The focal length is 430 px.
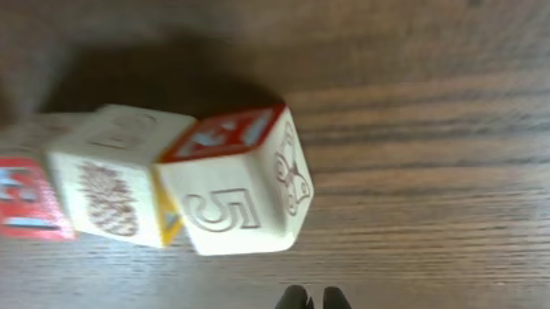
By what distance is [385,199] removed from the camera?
13.3cm

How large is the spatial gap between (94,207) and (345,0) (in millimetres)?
89

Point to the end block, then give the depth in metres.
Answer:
(239, 196), 0.109 metres

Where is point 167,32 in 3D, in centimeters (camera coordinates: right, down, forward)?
(-3.1, -3.5, 12.6)

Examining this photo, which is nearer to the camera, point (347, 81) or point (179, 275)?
point (347, 81)

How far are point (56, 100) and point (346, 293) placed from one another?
0.123 metres

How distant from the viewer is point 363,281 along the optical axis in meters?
0.153

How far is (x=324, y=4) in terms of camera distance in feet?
0.358

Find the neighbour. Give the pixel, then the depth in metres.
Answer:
(110,183), 0.120 metres

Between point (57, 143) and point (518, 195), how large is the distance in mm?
132

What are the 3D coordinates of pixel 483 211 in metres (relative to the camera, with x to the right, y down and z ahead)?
(0.063, 0.017, 0.125)

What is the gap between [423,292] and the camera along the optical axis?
0.484ft

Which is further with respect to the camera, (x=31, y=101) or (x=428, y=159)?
(x=31, y=101)

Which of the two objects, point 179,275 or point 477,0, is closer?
point 477,0

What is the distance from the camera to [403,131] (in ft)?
0.394

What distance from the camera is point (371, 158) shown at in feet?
0.417

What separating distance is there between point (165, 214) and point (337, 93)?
5.9cm

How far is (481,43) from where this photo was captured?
4.02 inches

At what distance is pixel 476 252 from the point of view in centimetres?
13.3
